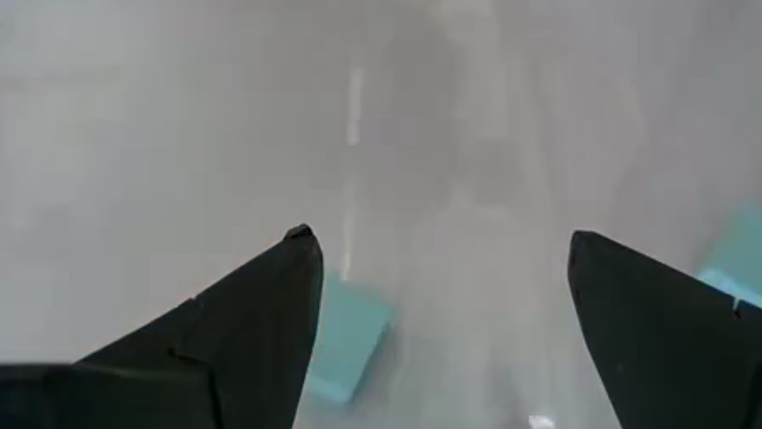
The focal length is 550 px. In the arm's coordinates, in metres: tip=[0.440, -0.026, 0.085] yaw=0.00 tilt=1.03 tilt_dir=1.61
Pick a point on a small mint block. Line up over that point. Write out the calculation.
Small mint block: pixel (345, 343)
Going straight down, the gripper lands at: (448, 360)
Offset right in the image ≈ -0.028 m
Offset up in the image ≈ 0.001 m
Image right, in the arm's axes = (cos(yaw), sin(yaw)) = (cos(0.00), sin(0.00)) = (1.000, 0.000)
Image up, in the arm's axes = (-sin(yaw), cos(yaw)) = (0.000, 1.000)
Move = offset right × image right + offset up × image up = -0.028 × (1.000, 0.000) + 0.001 × (0.000, 1.000) = (-0.028, 0.001) m
Target = tip + move = (0.440, -0.026) + (-0.028, 0.001) = (0.412, -0.025) m
Length of the move = √((-0.028)² + 0.001²) = 0.028 m
Already lined up (within 0.02 m)? 0.028 ≥ 0.02, so no
